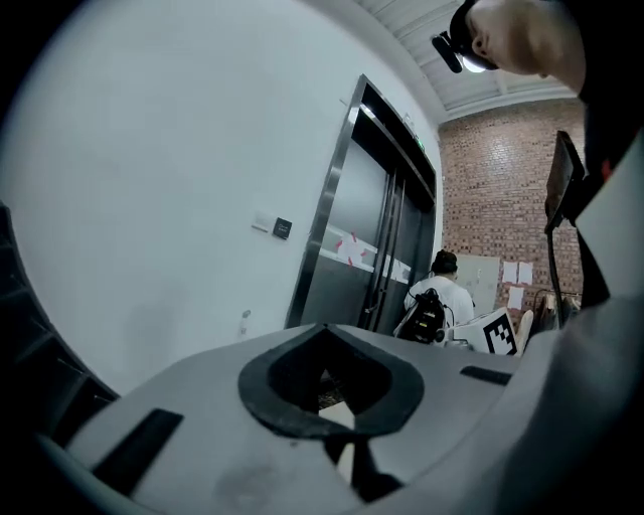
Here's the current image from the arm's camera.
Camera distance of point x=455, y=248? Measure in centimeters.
Approx. 224.0 cm
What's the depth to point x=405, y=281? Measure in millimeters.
Approx. 1982 mm
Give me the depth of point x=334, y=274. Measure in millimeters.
Approx. 1211 mm
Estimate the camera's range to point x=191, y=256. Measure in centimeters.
Approx. 52.5 cm
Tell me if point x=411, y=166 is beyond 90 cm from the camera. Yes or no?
Yes
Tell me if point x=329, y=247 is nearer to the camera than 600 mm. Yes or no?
No
